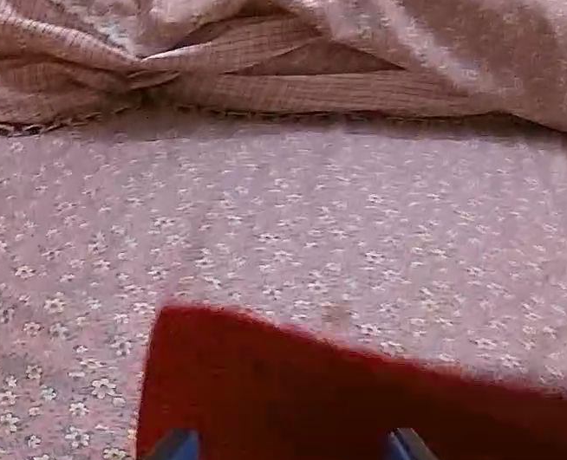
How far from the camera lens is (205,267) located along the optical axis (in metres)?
0.40

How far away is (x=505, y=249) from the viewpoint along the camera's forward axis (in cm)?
45.6

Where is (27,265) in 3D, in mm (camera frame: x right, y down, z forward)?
(-157, 19, 377)

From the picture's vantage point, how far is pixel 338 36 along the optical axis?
52.2 centimetres

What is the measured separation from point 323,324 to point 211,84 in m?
0.26

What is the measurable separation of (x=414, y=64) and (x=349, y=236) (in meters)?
0.20

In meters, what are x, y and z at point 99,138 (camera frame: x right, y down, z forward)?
(-0.150, -0.077, 0.515)

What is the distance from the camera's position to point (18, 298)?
34.7 cm

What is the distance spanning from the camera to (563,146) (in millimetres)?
617

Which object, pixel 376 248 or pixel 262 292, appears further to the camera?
pixel 376 248

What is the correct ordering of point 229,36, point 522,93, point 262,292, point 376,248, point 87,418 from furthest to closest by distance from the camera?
point 522,93 > point 229,36 > point 376,248 > point 262,292 > point 87,418

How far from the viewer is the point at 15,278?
0.37 meters

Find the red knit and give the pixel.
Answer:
(294,442)

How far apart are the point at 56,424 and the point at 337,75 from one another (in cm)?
37.8

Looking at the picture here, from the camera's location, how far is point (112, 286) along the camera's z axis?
375mm

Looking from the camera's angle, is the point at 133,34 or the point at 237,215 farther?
the point at 133,34

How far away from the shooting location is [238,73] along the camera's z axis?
53.6 centimetres

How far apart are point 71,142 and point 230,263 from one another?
19.2cm
